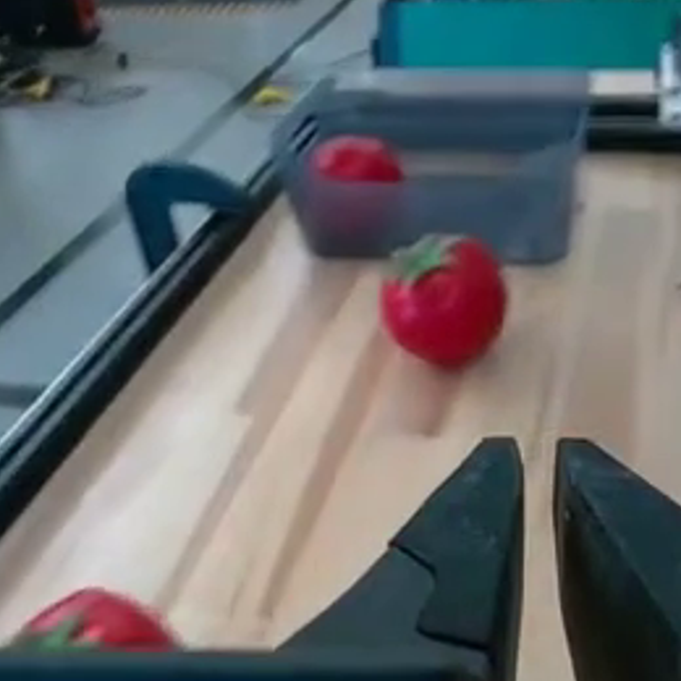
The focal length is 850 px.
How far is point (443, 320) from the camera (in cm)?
42.6
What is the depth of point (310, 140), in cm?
57.3
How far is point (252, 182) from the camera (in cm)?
62.7
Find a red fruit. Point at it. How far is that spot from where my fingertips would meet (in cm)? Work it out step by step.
Where the fingertips would meet: pixel (545, 483), depth ~ 11.0 cm
Red fruit: pixel (446, 289), depth ~ 42.4 cm
Forward = object depth - fingertip depth = 42.4 - 11.0 = 31.4 cm
Right of the fingertips ~ -2.0 cm
Down from the fingertips ~ -4.1 cm
Straight-line distance = sqrt(forward**2 + right**2 + down**2) = sqrt(31.4**2 + (-2.0)**2 + (-4.1)**2) = 31.7 cm
